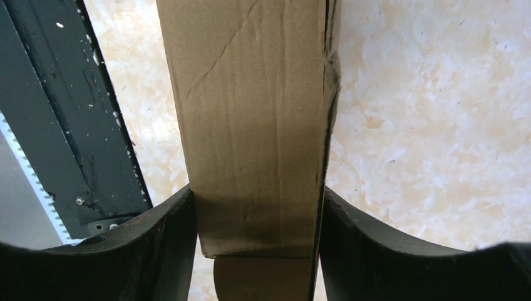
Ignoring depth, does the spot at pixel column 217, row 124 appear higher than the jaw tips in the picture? yes
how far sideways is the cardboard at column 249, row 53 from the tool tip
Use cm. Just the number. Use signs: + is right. -0.2
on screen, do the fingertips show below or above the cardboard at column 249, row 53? below
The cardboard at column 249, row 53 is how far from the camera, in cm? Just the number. 9.8
